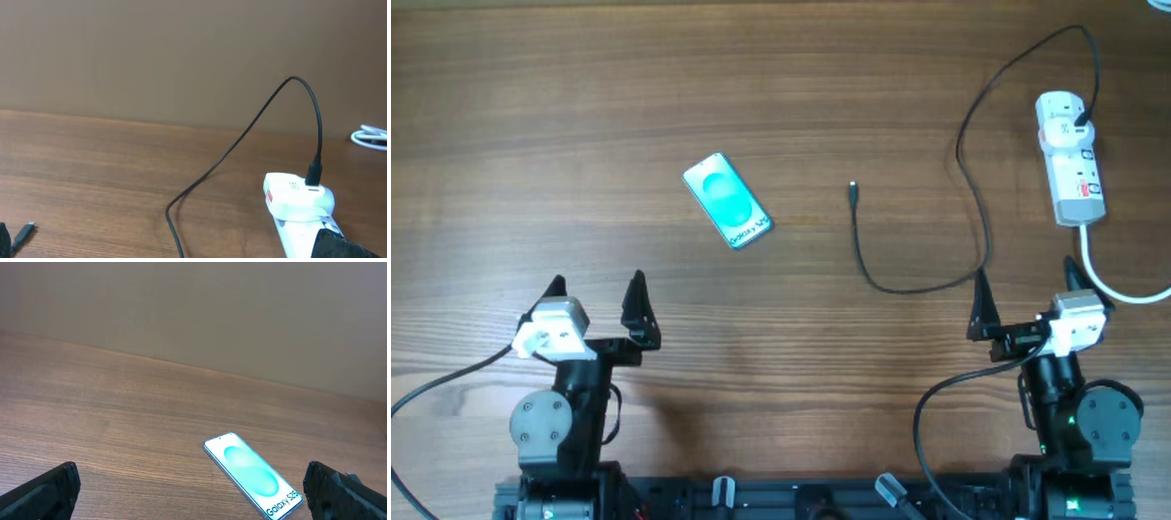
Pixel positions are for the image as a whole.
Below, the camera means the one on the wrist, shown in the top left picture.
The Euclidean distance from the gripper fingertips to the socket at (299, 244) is 27.7 cm.
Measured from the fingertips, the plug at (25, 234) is 29.7 cm away.
